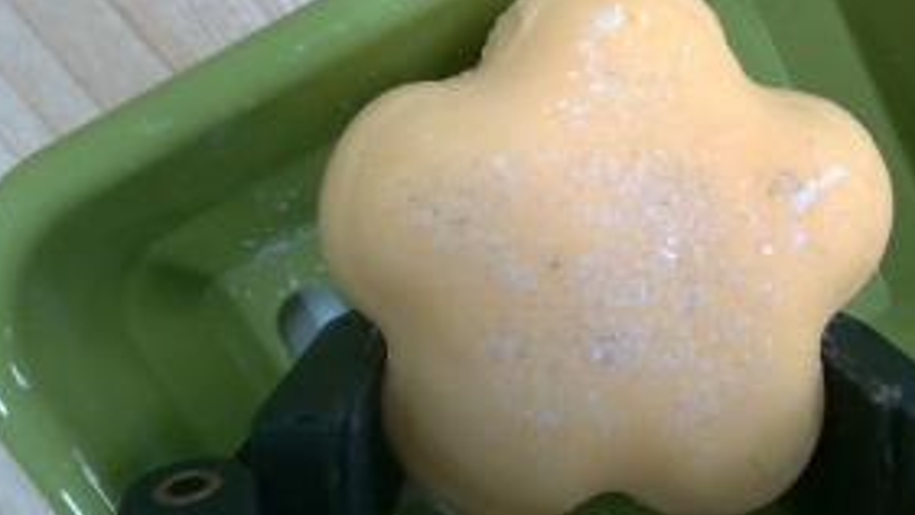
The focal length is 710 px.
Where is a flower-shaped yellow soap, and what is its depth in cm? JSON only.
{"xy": [604, 210], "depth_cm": 6.2}
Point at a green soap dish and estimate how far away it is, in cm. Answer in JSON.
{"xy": [135, 259], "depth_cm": 9.2}
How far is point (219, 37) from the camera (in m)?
0.103
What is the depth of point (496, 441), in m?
0.065
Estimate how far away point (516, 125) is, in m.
0.061
